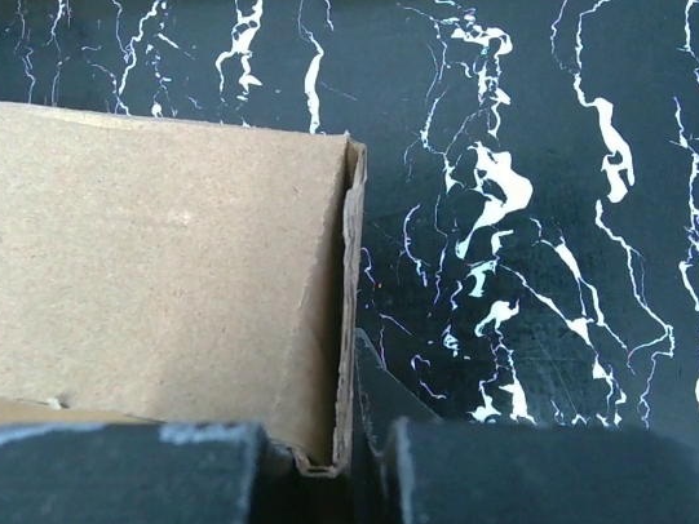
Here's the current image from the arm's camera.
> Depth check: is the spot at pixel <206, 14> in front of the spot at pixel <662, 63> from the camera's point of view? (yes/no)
No
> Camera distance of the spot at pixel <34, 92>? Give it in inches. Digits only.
12.2
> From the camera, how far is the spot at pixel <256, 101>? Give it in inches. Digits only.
11.0
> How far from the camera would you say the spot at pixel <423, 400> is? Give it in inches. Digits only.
9.0
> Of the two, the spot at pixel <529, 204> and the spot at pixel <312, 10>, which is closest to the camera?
spot at pixel <529, 204>
